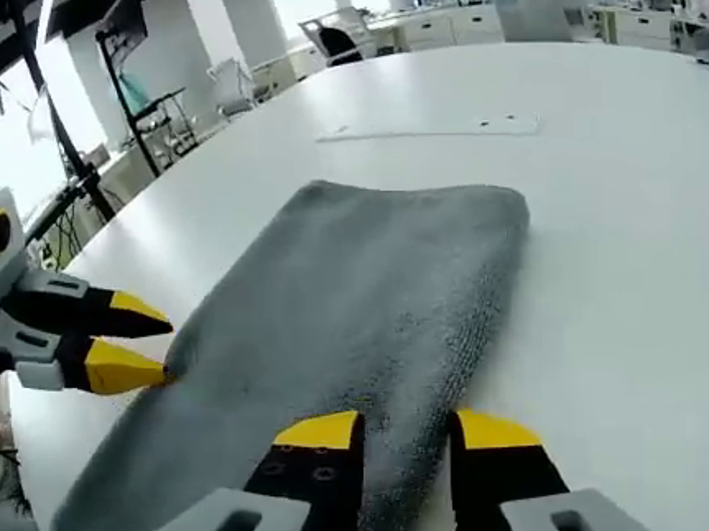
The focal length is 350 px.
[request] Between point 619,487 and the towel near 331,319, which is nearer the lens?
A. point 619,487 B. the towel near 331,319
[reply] A
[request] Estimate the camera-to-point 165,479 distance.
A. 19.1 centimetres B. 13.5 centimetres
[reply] B
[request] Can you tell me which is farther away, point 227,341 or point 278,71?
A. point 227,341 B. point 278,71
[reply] B
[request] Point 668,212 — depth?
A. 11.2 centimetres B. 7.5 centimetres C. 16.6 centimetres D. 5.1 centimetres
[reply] C
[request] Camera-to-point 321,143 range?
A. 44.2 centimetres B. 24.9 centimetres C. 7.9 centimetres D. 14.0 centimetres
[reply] A
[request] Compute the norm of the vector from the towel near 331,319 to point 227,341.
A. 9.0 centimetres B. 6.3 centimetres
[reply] B
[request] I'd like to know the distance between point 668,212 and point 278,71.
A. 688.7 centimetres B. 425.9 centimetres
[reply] B
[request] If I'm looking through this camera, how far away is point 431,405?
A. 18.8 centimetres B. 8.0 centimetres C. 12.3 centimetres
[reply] C
